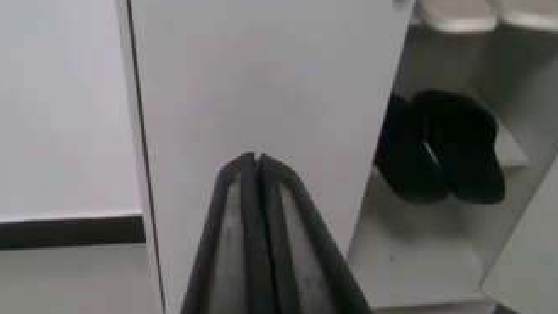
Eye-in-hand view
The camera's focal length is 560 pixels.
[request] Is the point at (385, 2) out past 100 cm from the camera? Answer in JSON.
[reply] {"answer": false}
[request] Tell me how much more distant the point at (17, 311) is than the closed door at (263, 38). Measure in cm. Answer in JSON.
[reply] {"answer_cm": 38.2}
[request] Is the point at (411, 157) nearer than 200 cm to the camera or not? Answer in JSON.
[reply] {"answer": true}
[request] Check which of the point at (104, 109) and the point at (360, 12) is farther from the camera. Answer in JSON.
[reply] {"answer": "point at (104, 109)"}
